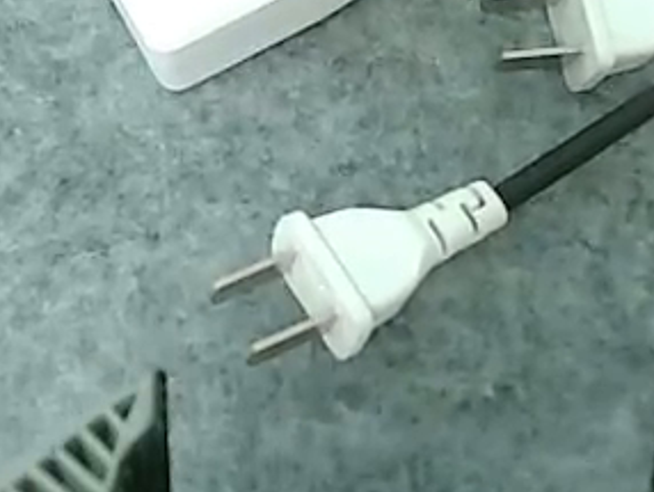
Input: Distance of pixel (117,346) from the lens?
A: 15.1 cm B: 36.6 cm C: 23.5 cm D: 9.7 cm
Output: A: 15.1 cm
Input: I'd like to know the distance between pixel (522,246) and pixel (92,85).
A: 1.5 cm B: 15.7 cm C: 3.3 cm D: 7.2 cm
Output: D: 7.2 cm
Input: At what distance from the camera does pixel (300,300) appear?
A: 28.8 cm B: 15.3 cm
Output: B: 15.3 cm
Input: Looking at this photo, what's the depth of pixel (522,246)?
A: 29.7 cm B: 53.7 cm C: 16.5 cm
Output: C: 16.5 cm
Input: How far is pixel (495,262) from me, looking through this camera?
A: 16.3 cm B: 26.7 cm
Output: A: 16.3 cm
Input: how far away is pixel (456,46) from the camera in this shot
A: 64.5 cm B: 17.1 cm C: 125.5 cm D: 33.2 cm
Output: B: 17.1 cm
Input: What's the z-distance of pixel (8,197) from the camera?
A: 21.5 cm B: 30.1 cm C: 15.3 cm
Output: C: 15.3 cm
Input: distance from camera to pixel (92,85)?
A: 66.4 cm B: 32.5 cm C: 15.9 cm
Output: C: 15.9 cm
